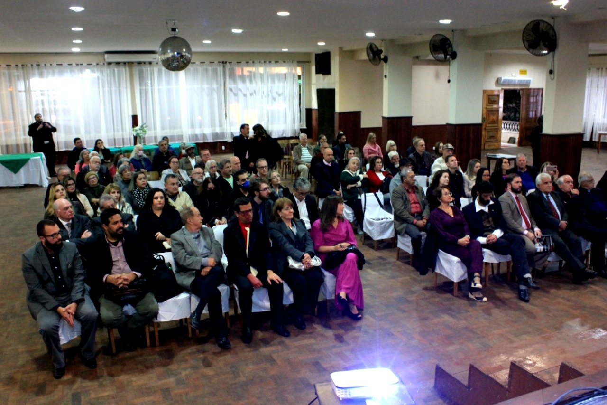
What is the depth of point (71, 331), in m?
4.20
